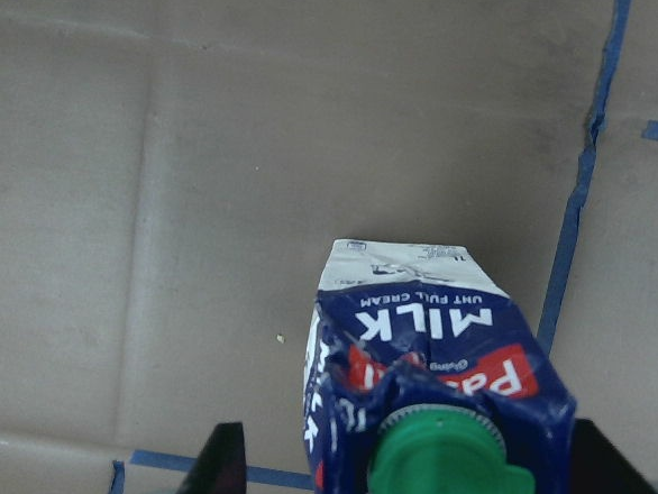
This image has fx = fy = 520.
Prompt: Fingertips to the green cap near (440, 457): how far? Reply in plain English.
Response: Distance from the claw tips to the green cap near (440, 457) is estimated at 2.0 inches.

